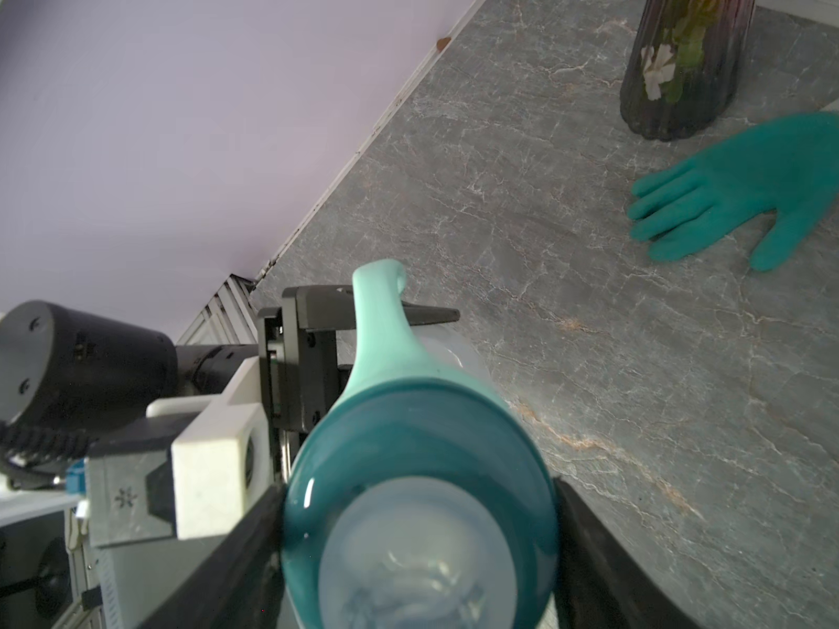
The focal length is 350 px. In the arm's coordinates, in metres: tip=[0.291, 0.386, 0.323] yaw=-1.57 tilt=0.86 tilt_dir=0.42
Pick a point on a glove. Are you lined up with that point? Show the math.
Glove: at (783, 166)
Going straight down, the gripper lands at: (415, 507)
Error right in the picture ~ 0.228 m
Error up in the picture ~ 0.228 m
Picture right, in the arm's axes = (cos(yaw), sin(yaw)) = (cos(-1.57), sin(-1.57)) = (0.001, -1.000)
Picture up, in the arm's axes = (-sin(yaw), cos(yaw)) = (1.000, 0.001)
Move = error right * picture right + error up * picture up = 0.228 * (0.001, -1.000) + 0.228 * (1.000, 0.001) = (0.228, -0.228) m
New position = tip + move = (0.291, 0.386) + (0.228, -0.228) = (0.519, 0.158) m
Length of the move = sqrt(0.228**2 + (-0.228)**2) = 0.322 m
Lined up (within 0.02 m)? 0.322 >= 0.02, so no
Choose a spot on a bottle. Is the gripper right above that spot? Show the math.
Bottle: at (678, 88)
Going straight down, the gripper lands at: (415, 507)
Error right in the picture ~ 0.153 m
Error up in the picture ~ 0.298 m
Picture right, in the arm's axes = (cos(yaw), sin(yaw)) = (cos(-1.57), sin(-1.57)) = (0.001, -1.000)
Picture up, in the arm's axes = (-sin(yaw), cos(yaw)) = (1.000, 0.001)
Move = error right * picture right + error up * picture up = 0.153 * (0.001, -1.000) + 0.298 * (1.000, 0.001) = (0.298, -0.153) m
New position = tip + move = (0.291, 0.386) + (0.298, -0.153) = (0.589, 0.233) m
Length of the move = sqrt(0.298**2 + (-0.153)**2) = 0.335 m
Lined up (within 0.02 m)? 0.335 >= 0.02, so no
